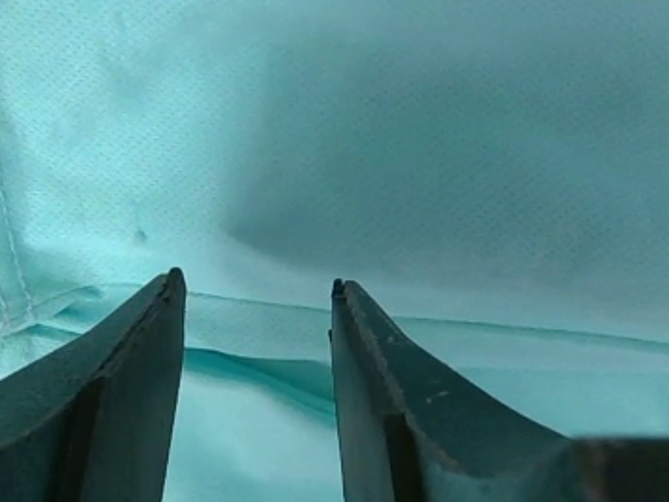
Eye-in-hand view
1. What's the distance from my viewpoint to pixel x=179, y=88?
0.160 metres
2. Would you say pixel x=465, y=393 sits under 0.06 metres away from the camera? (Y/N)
N
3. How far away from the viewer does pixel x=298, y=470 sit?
0.222 metres
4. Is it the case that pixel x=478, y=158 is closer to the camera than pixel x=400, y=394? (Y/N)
N
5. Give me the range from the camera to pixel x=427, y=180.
0.169 metres
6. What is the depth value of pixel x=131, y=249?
0.178 metres
